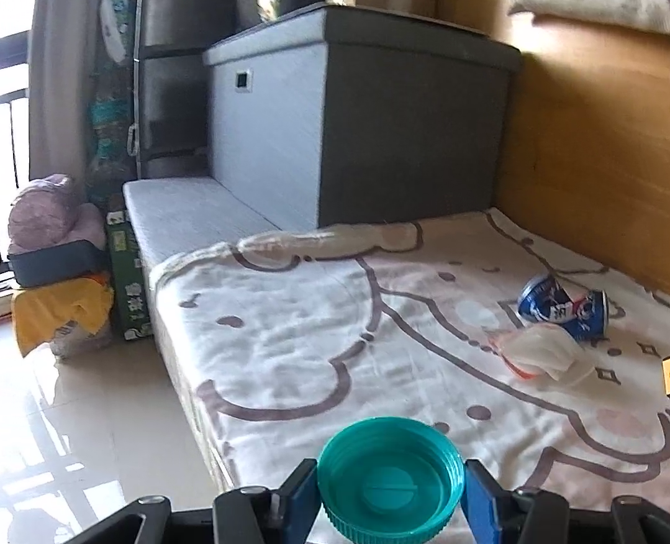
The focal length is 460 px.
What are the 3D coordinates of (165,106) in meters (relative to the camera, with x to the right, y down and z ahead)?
(-0.481, -0.482, 1.195)

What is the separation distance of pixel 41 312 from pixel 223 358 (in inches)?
44.97

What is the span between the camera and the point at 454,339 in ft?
1.512

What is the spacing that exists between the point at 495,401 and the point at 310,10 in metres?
0.557

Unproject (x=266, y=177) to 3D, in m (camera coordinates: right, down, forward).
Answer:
(-0.128, -0.176, 0.844)

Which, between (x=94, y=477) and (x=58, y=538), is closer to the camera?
(x=58, y=538)

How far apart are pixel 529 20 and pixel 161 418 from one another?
48.50 inches

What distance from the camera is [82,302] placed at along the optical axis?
128.4 centimetres

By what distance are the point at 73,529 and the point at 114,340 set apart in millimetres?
746

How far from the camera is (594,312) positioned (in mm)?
442

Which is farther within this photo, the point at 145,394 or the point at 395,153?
the point at 145,394

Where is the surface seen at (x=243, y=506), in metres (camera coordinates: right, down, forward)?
(-0.022, 0.051, 0.092)

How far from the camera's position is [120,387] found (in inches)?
49.12

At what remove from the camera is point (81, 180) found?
154.1cm

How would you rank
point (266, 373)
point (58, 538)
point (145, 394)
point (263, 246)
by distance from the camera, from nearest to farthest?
1. point (266, 373)
2. point (263, 246)
3. point (58, 538)
4. point (145, 394)

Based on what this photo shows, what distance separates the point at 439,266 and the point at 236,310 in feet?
0.947

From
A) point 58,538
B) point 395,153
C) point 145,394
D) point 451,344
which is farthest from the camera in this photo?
point 145,394

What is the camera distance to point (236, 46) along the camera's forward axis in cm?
88.3

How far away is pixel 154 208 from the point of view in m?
0.942

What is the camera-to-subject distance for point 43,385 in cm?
125.0

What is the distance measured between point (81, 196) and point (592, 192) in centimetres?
163.4

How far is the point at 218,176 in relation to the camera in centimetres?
115.9

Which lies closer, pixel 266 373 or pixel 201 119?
pixel 266 373
